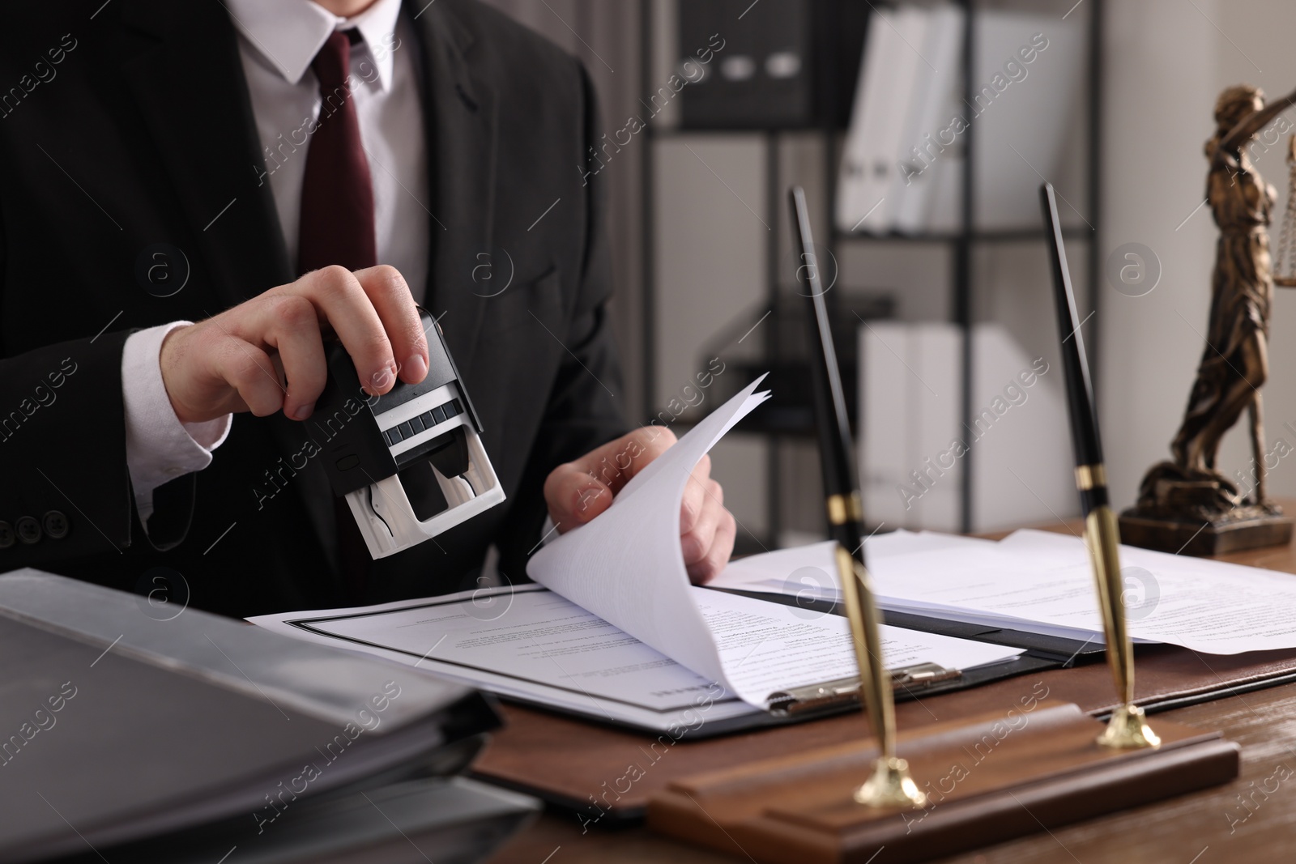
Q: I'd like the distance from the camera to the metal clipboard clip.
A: About 63 cm
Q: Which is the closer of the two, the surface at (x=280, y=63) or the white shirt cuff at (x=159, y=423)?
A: The white shirt cuff at (x=159, y=423)
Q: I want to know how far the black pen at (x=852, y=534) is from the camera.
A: About 52 cm
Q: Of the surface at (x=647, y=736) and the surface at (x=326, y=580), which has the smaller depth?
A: The surface at (x=647, y=736)
